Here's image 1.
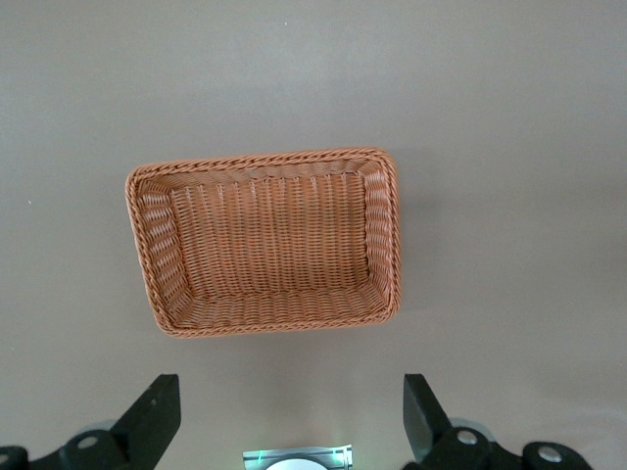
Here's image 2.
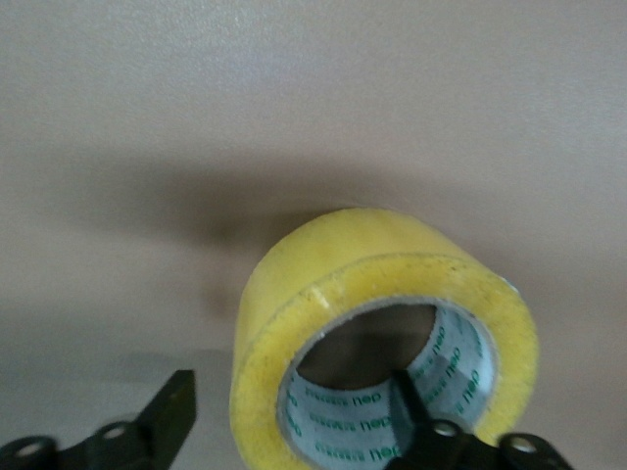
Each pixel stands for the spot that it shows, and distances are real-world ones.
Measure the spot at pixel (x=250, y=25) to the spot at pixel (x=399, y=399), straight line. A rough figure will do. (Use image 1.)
~601 mm
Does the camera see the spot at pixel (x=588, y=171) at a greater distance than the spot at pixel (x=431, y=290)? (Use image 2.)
yes
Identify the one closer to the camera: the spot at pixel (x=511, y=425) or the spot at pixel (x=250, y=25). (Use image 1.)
the spot at pixel (x=250, y=25)
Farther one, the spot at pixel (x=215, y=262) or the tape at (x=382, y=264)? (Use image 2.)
the spot at pixel (x=215, y=262)
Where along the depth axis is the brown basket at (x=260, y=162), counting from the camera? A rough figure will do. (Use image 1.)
~468 mm
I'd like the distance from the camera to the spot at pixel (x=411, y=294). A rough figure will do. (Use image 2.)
~116 mm
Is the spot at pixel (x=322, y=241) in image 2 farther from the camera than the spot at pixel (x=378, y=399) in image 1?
no
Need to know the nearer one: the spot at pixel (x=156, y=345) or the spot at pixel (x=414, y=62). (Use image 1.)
the spot at pixel (x=414, y=62)
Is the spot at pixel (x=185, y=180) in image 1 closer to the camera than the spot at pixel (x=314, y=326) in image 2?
no
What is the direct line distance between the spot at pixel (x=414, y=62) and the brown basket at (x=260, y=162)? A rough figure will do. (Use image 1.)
~240 mm
